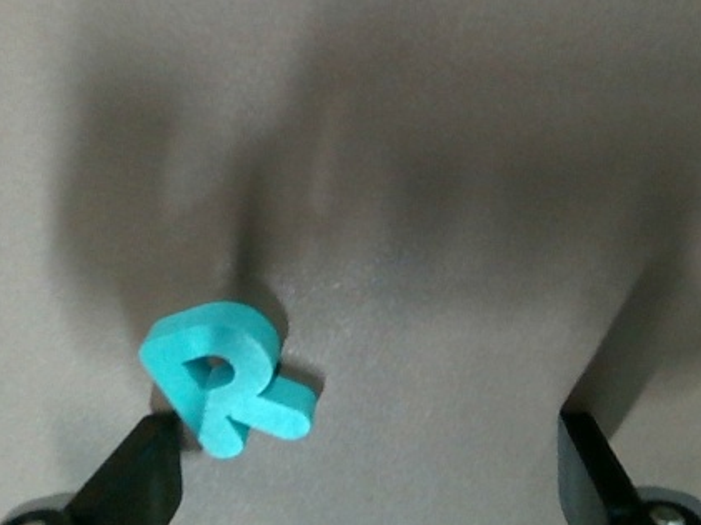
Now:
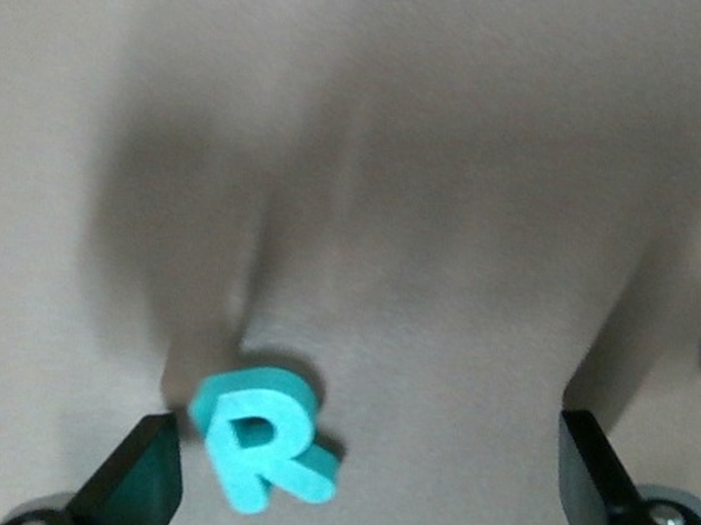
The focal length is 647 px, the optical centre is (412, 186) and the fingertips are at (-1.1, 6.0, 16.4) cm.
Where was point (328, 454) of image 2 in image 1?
[301, 386]
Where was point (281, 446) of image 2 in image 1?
[244, 383]
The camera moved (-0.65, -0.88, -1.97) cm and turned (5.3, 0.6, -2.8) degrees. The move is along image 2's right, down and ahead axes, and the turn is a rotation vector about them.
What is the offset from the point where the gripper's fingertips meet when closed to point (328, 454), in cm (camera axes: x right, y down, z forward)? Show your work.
Match in image 1: (301, 386)
Lens distortion: small
With the camera's turn undone = (301, 386) rotated by (-5.3, -0.6, 2.8) degrees = (279, 448)
Disparity in x = 279 − 328 = -49 px
Pixels from centre = 279 − 412 = -133 px
Depth = (focal length × move right − pixels from centre × move ahead) / disparity = (647 × (-0.65) − (-133) × (-1.97)) / (-49) = (-420.55 − 262.01) / (-49) = -682.56 / (-49) = 13.9 cm
Right of the camera = (x − centre x) × depth / focal length = (328 − 412) × 13.9 / 647 = -1.8 cm
Down from the camera = (y − centre y) × depth / focal length = (454 − 186) × 13.9 / 647 = 5.8 cm
From the fingertips = (right, down, depth) − fingertips = (-1.8, 5.8, 13.9) − (-1.1, 6.0, 16.4) = (-0.7, -0.2, -2.5) cm
Between the fingers? yes
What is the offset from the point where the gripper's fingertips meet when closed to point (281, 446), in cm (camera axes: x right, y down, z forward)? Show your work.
Match in image 1: (244, 383)
Lens distortion: small
With the camera's turn undone = (244, 383) rotated by (-5.3, -0.6, 2.8) degrees = (220, 442)
Disparity in x = 220 − 281 = -61 px
Pixels from centre = 220 − 412 = -192 px
Depth = (focal length × move right − pixels from centre × move ahead) / disparity = (647 × (-0.65) − (-192) × (-1.97)) / (-61) = (-420.55 − 378.24) / (-61) = -798.79 / (-61) = 13.1 cm
Right of the camera = (x − centre x) × depth / focal length = (281 − 412) × 13.1 / 647 = -2.7 cm
Down from the camera = (y − centre y) × depth / focal length = (446 − 186) × 13.1 / 647 = 5.3 cm
From the fingertips = (right, down, depth) − fingertips = (-2.7, 5.3, 13.1) − (-1.1, 6.0, 16.4) = (-1.6, -0.7, -3.3) cm
Between the fingers? maybe
